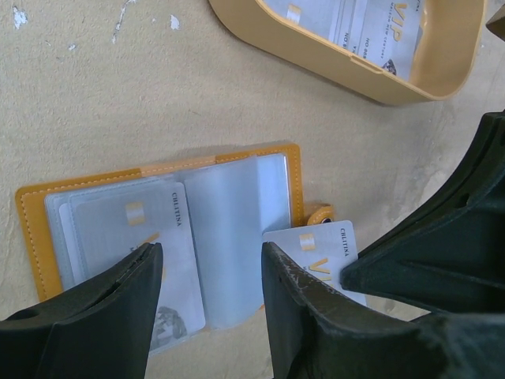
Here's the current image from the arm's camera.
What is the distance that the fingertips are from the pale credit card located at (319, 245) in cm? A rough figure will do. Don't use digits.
Nine centimetres.
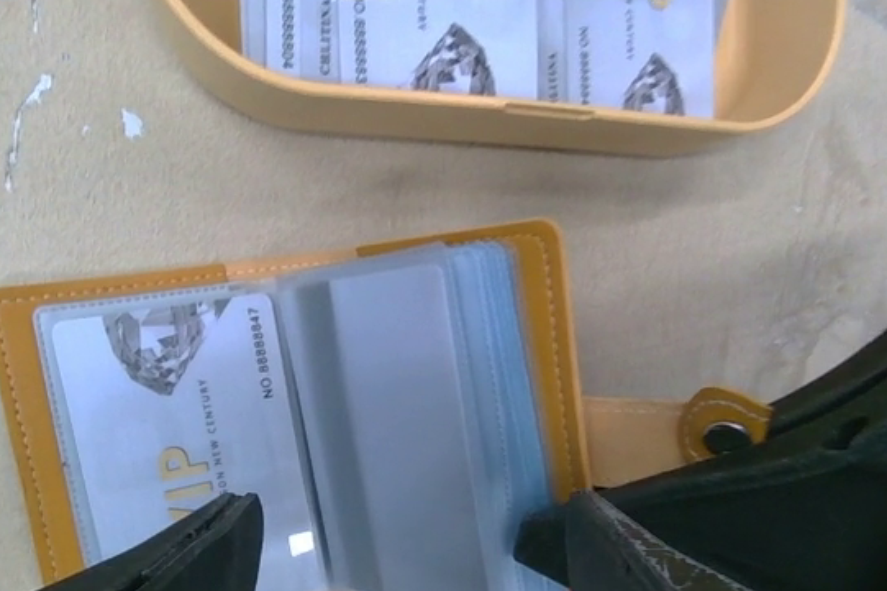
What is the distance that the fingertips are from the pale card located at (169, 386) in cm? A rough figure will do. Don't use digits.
Eight centimetres.
